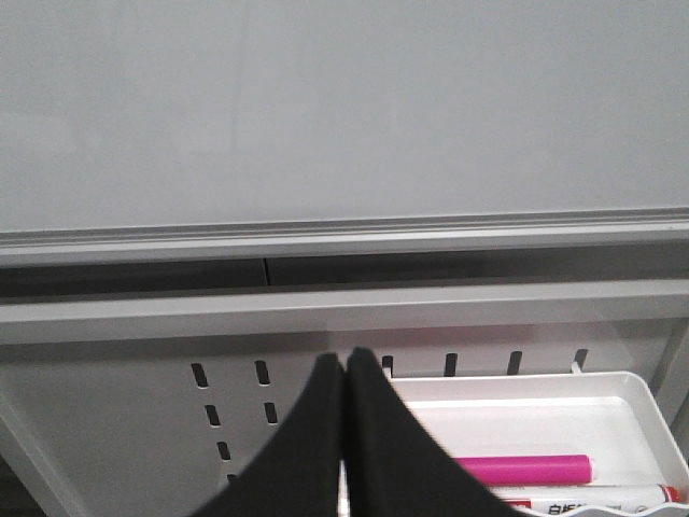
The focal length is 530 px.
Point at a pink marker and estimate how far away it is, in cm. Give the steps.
Location: (522, 471)
Edges: (524, 455), (524, 485)
Apparent span = 485 − 455 = 30 px
Physical span ≈ 1.6 cm
Depth = focal length × physical span / apparent span = 530 × 1.6 / 30 = 28.3 cm
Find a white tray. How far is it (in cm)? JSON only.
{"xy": [635, 404], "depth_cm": 33.1}
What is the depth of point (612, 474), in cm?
30.3
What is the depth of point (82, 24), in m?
0.22
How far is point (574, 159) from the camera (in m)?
0.27
